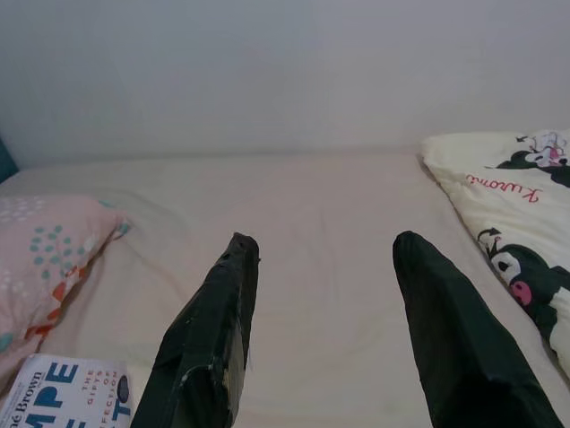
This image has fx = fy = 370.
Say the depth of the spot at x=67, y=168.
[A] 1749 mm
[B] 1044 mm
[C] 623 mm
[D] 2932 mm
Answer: B
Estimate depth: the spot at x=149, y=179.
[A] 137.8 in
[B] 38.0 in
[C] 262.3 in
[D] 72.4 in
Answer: B
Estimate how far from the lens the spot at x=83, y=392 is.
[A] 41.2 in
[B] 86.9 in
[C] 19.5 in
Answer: C
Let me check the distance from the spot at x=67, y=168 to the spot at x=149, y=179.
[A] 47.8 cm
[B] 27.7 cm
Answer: B
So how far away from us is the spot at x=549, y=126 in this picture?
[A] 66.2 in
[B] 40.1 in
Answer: B
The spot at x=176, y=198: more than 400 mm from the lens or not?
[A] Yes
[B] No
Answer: A
